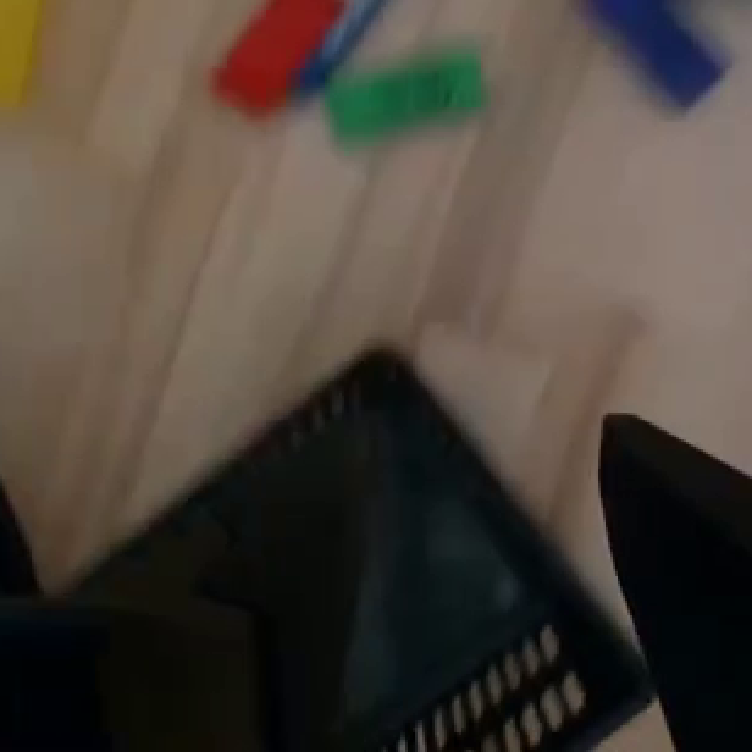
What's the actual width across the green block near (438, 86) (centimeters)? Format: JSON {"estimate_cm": 1.9}
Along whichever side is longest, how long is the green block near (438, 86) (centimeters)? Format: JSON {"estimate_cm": 4.8}
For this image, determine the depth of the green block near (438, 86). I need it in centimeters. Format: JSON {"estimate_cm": 24.0}
